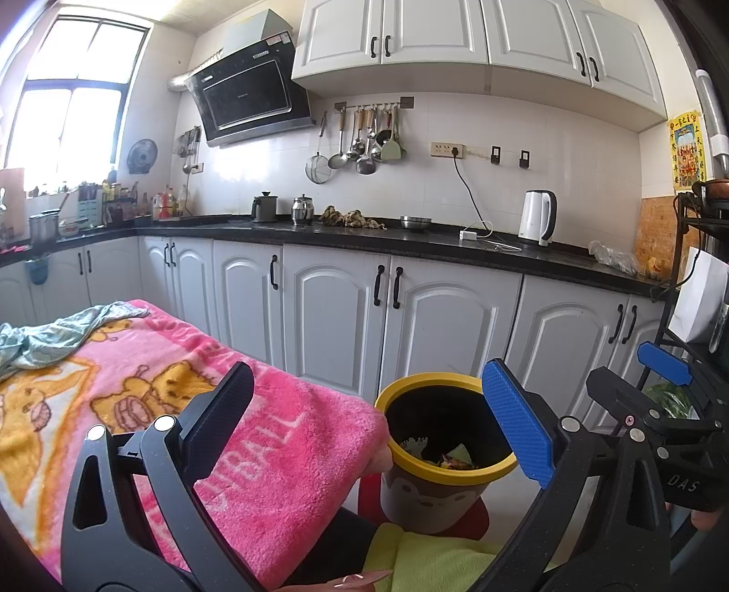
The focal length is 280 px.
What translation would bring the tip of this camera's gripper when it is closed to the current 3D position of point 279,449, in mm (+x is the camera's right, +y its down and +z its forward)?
(-96, 147, 141)

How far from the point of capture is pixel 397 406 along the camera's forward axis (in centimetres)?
49.8

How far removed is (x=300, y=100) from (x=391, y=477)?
1.625 metres

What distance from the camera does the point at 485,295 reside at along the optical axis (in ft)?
2.482

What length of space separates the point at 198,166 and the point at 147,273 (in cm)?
95.7

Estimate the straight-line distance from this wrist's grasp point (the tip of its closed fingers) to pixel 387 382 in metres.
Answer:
0.867

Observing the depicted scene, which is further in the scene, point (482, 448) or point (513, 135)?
point (513, 135)

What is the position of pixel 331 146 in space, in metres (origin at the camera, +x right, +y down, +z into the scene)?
(-0.183, -0.781, 1.388)

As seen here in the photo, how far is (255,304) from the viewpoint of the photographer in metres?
1.077

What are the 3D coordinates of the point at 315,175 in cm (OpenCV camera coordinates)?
(-27.1, -62.8, 143.3)

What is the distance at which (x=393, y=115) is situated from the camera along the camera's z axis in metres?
1.223

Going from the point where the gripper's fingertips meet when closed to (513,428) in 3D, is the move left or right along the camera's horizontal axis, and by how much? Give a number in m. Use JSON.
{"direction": "right", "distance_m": 0.053}

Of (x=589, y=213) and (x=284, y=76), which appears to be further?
(x=284, y=76)

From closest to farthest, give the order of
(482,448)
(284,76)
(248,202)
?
(482,448), (284,76), (248,202)

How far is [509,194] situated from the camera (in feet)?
3.731

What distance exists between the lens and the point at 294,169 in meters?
1.498

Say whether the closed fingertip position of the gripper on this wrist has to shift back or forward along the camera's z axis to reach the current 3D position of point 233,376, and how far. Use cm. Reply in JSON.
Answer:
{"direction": "back", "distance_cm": 3.8}

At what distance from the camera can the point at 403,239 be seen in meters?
0.793

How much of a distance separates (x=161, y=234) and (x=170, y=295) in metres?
0.352

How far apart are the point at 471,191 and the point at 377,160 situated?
0.490 m

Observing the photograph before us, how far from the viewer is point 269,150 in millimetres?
1529

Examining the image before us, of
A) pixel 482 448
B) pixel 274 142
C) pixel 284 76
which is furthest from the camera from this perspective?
pixel 274 142

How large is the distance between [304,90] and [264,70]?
0.956ft

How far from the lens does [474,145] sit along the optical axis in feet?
3.744

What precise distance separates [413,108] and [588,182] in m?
0.956

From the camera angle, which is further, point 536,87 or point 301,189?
point 301,189

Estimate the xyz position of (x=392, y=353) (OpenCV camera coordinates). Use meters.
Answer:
(0.092, 0.209, 0.909)
